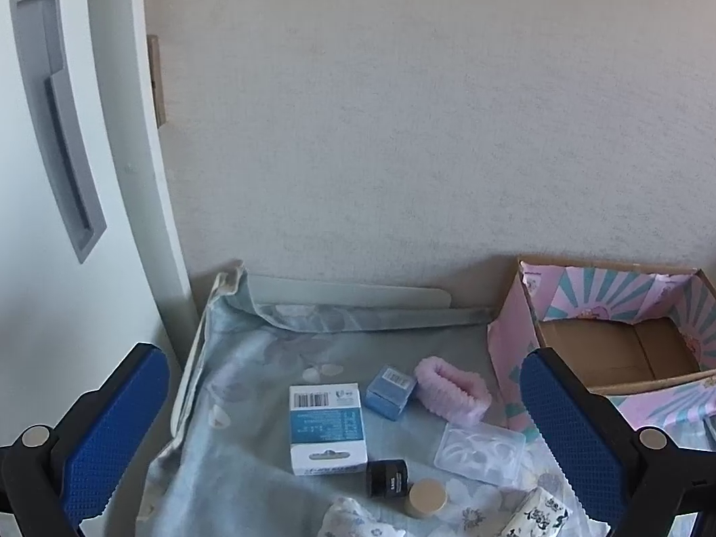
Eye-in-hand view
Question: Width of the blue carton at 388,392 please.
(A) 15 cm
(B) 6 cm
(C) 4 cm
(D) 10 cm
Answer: (C)

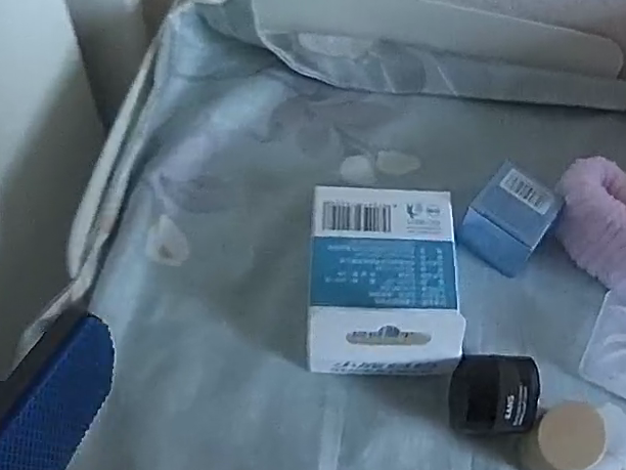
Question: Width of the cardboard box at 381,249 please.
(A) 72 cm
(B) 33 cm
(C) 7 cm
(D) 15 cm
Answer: (C)

